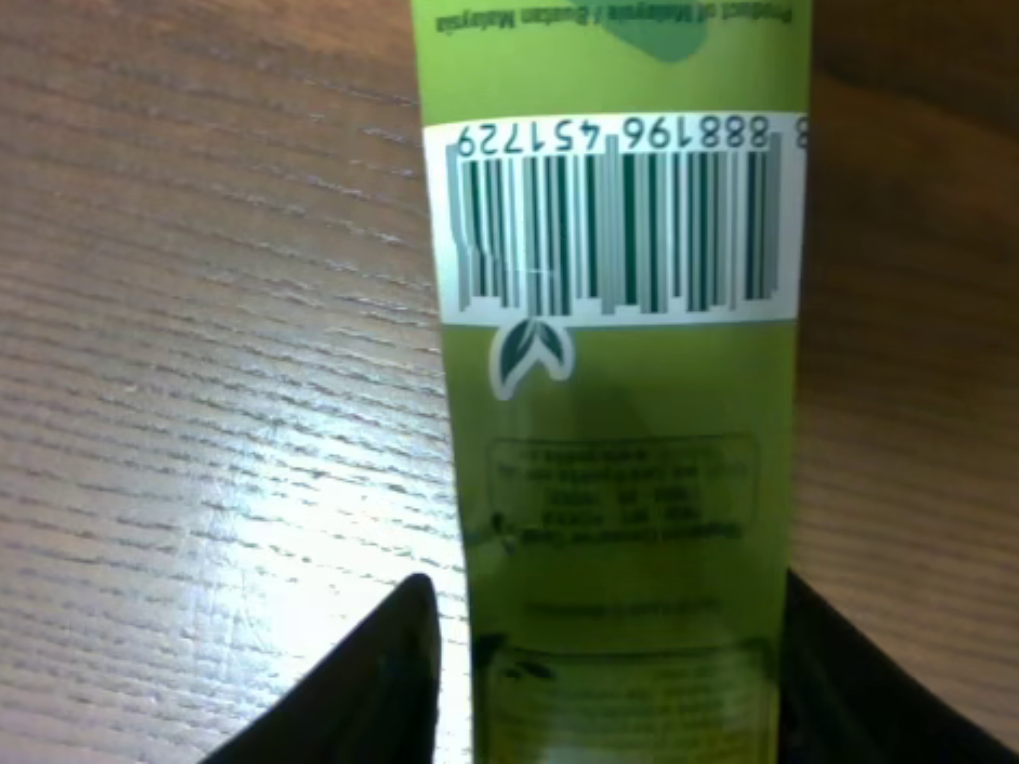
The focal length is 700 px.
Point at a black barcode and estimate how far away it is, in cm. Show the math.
Location: (611, 230)
Edges: (452, 230), (779, 222)
Span in the image = sqrt((779 - 452)^2 + (230 - 222)^2) = 327 px
True span: about 3.2 cm
Depth = focal length * true span / span in the image = 700 * 3.2 / 327 = 6.9 cm
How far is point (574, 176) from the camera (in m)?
0.065
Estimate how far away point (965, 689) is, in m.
0.142
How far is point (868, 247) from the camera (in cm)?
12.4
